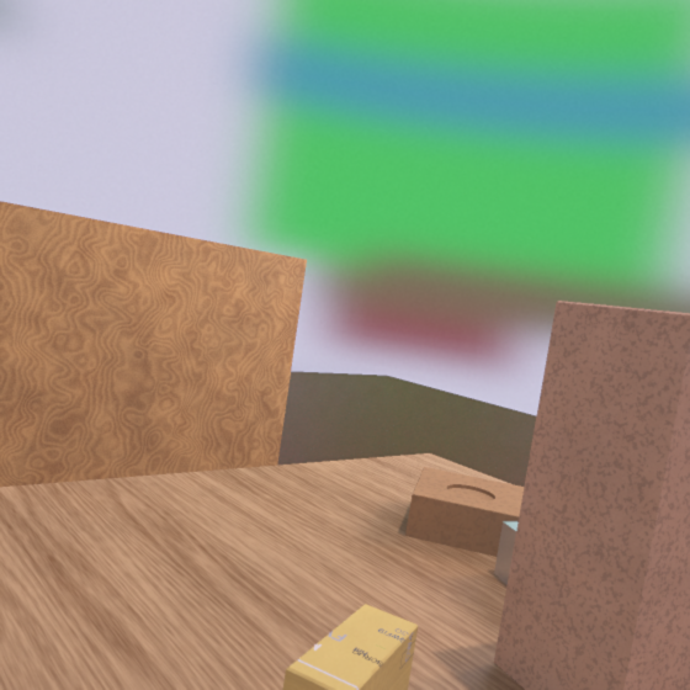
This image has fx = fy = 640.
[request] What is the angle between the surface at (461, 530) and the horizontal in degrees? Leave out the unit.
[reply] 90
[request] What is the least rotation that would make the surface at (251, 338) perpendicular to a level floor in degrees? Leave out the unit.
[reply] 0
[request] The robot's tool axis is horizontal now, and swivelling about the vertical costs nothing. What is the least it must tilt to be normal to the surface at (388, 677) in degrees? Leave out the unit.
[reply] 0
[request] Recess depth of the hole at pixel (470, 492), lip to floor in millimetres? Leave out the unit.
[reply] 3
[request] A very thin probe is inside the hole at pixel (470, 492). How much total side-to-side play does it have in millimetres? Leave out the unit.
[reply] 39
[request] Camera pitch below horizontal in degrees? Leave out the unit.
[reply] 4
